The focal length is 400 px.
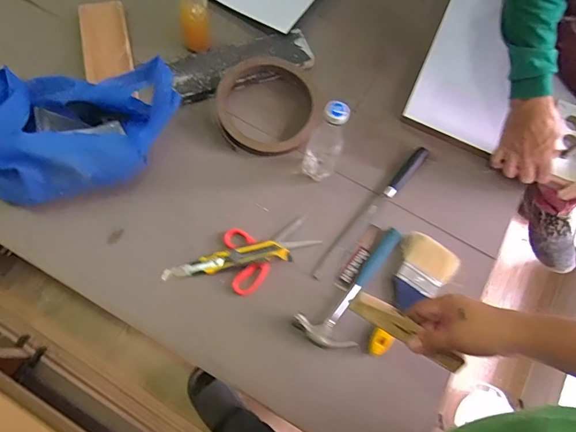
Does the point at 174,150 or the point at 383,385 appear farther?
the point at 174,150

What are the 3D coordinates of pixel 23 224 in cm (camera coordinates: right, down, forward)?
(-44.4, 1.4, 66.3)

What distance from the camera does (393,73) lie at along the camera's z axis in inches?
42.65

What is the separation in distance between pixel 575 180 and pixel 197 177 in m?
0.706

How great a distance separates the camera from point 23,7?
802 millimetres

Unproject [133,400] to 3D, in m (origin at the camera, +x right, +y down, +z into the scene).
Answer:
(-0.440, 0.525, 1.126)

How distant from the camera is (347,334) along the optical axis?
0.645 meters

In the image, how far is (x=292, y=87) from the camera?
32.03 inches

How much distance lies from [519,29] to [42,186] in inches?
31.88

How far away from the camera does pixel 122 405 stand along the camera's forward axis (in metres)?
1.102

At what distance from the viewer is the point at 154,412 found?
112.8 cm

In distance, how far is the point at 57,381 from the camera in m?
1.076

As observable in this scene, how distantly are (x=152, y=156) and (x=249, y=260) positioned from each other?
27.6cm

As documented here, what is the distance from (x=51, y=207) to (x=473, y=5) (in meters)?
0.979

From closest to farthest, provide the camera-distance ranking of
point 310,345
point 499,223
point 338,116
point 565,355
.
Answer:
1. point 565,355
2. point 338,116
3. point 310,345
4. point 499,223

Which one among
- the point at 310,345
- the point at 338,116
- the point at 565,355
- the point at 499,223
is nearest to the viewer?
the point at 565,355

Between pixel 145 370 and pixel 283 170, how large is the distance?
0.822 m

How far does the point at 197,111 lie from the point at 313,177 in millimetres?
261

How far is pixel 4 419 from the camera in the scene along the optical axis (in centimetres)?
73.6

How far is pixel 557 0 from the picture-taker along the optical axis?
625 mm

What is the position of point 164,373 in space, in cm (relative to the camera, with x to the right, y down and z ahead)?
(-37.7, 48.1, 120.8)

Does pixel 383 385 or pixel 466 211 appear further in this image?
pixel 466 211

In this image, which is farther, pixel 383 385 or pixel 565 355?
pixel 383 385
